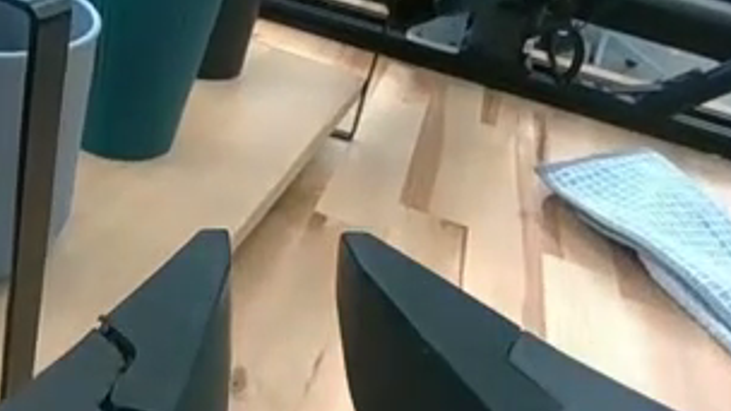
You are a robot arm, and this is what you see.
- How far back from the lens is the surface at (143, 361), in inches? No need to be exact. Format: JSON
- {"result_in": 3}
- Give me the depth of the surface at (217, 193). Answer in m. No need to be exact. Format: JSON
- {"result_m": 0.36}
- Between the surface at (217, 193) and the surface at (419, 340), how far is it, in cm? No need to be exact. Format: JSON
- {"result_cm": 29}
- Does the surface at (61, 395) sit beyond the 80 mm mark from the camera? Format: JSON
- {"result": false}
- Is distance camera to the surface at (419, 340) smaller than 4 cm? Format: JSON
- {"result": false}
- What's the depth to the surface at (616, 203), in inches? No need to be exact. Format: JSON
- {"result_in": 22}
